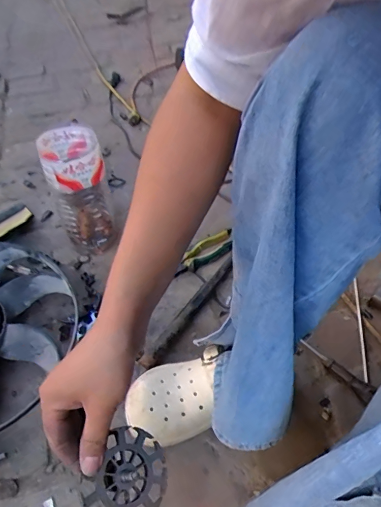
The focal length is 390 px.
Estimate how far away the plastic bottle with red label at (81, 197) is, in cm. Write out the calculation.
Endpoints: (61, 126), (101, 254)
Physical size: about 25.1 cm
Size in pixels = sqrt((101 - 61)^2 + (254 - 126)^2) = 134 px
Distance from the camera = focal length * physical size / size in pixels = 390 * 25.1 / 134 = 73.1 cm
